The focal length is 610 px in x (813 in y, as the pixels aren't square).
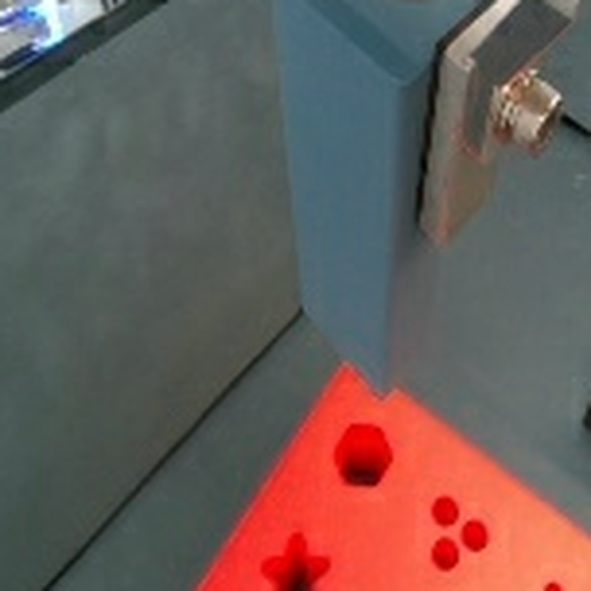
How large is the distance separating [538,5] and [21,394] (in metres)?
0.381

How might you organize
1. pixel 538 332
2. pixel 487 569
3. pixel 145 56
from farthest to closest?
1. pixel 538 332
2. pixel 145 56
3. pixel 487 569

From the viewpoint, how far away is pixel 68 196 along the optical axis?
416 mm

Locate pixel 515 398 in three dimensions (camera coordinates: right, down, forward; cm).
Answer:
(16.8, 5.9, 45.6)

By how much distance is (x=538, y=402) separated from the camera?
0.453 meters

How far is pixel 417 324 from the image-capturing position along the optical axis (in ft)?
0.562

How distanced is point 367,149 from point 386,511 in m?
0.278

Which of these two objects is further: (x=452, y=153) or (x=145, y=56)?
(x=145, y=56)

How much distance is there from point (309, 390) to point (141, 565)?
0.148 meters

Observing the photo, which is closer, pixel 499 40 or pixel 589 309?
pixel 499 40

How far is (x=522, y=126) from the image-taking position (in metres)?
0.102

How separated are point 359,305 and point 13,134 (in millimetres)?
320

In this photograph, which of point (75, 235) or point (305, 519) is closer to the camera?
point (305, 519)

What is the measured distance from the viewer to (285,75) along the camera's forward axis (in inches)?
5.31

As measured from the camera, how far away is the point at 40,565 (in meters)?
0.410

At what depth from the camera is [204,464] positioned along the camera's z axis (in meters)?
0.449

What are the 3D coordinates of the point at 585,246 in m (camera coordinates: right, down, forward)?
(0.258, -0.032, 0.522)

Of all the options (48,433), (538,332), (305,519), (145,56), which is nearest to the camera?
(305,519)

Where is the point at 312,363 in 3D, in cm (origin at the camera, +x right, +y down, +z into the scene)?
(1.5, 4.0, 48.4)

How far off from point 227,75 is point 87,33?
102 mm

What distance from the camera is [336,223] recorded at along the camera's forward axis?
5.88 inches

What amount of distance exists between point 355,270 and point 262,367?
337mm

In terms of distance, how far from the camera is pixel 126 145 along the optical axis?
0.434 meters
